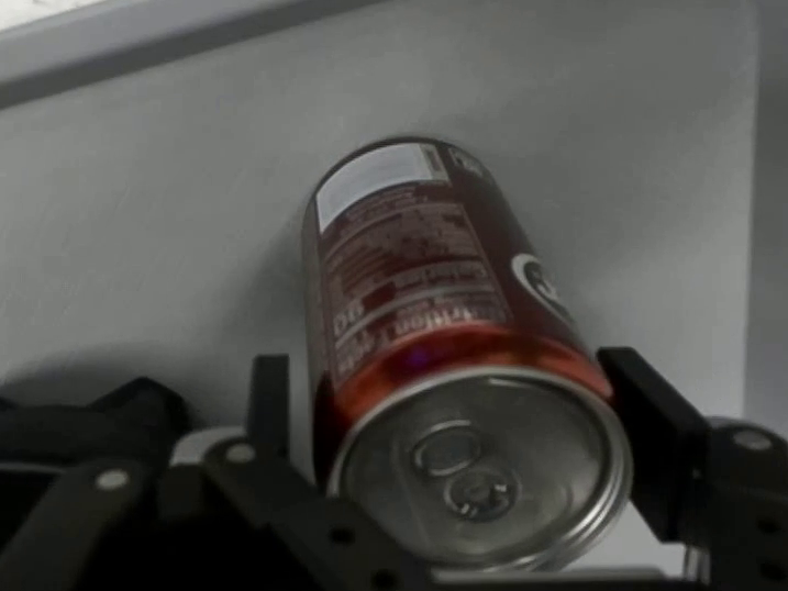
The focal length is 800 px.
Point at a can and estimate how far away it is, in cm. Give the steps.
Pixel: (468, 428)
Edge pixels: (310, 362), (586, 346)
Span in pixels = √((586 − 310)² + (362 − 346)²) = 276 px
Physical span ≈ 5.2 cm
Depth = focal length × physical span ÷ span in pixels = 800 × 5.2 ÷ 276 = 15.1 cm
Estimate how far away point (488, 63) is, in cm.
20.6
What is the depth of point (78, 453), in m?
0.196
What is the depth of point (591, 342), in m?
0.253
